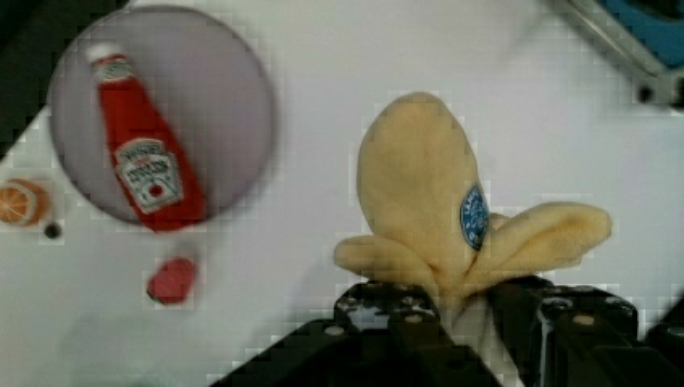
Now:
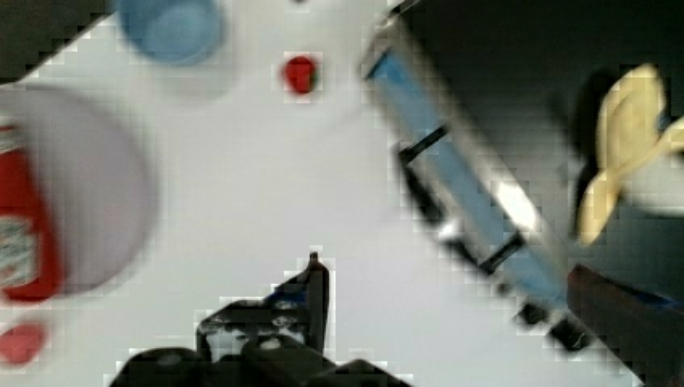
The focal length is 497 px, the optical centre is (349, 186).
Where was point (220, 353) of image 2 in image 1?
on the gripper
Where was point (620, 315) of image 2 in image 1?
on the gripper
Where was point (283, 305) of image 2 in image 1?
on the gripper
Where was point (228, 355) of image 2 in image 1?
on the gripper
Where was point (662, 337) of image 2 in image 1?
on the gripper
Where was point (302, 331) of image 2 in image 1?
on the gripper
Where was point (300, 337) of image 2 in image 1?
on the gripper
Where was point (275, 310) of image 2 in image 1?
on the gripper
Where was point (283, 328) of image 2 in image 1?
on the gripper
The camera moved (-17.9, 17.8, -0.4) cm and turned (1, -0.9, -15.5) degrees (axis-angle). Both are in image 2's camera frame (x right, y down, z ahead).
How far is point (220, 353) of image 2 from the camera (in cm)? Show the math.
Same point in image 1: it moves with the camera, so can't triangulate
Depth by eye ≈ 10.8 cm
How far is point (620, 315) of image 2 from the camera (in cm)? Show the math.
Same point in image 1: it moves with the camera, so can't triangulate
Depth by eye ≈ 13.7 cm
